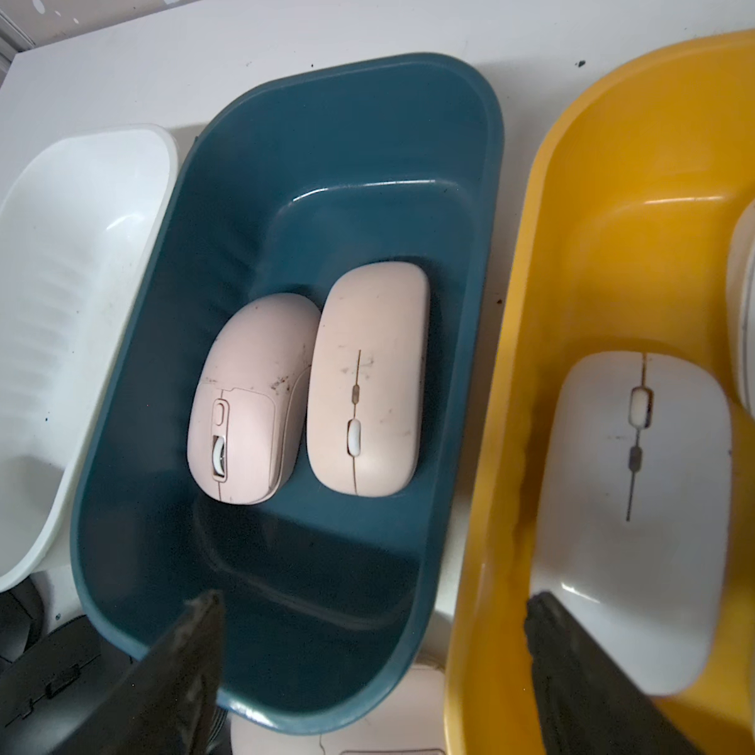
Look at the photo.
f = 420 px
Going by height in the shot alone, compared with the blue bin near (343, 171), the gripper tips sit lower.
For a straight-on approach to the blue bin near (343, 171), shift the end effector 2.1 cm left and 7.6 cm up.
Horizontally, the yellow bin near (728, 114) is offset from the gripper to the right.
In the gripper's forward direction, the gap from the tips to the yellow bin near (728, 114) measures 11.3 cm.
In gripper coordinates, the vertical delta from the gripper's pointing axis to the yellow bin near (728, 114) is 9.8 cm up.
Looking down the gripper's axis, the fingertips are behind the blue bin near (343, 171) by 20.6 cm.
